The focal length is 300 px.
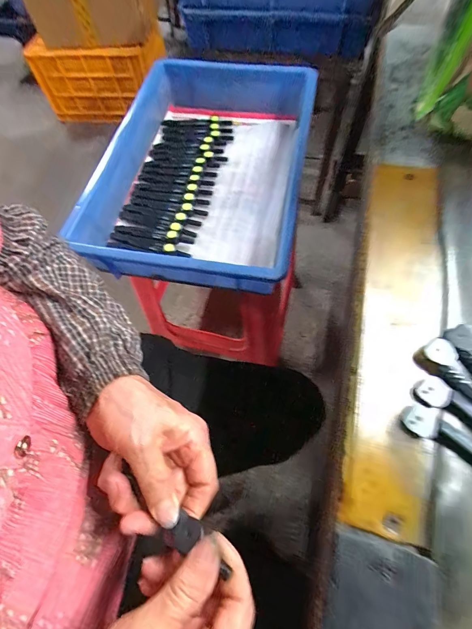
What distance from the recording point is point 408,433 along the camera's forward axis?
17.8cm

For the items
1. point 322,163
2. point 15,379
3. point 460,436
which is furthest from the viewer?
point 322,163

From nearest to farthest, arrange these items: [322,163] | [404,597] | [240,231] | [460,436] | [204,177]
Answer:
[404,597] < [460,436] < [240,231] < [204,177] < [322,163]

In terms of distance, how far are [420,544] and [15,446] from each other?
23.1 cm

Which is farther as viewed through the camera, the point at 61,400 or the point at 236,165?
the point at 236,165

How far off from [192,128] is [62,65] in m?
1.395

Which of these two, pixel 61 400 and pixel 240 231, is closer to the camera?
pixel 61 400

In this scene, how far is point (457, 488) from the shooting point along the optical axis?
0.546 feet

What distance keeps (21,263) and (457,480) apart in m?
0.370

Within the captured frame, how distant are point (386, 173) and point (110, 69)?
5.495ft

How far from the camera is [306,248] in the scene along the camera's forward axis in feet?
3.296

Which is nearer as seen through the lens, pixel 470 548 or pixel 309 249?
pixel 470 548

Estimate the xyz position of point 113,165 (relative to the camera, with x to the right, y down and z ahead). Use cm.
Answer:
(-19.7, -23.9, 48.9)

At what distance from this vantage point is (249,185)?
512 mm

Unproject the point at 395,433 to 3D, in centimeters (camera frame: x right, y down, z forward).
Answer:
(9.4, 7.0, 17.9)

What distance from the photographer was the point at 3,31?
1855mm

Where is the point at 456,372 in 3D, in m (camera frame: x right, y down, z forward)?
(0.135, 0.036, 0.187)

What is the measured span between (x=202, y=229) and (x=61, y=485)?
370 millimetres

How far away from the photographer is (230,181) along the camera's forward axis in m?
0.521

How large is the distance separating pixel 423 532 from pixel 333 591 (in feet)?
0.184

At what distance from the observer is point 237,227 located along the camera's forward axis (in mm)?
463

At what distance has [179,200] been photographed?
0.492m

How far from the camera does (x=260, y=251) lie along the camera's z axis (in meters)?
0.435
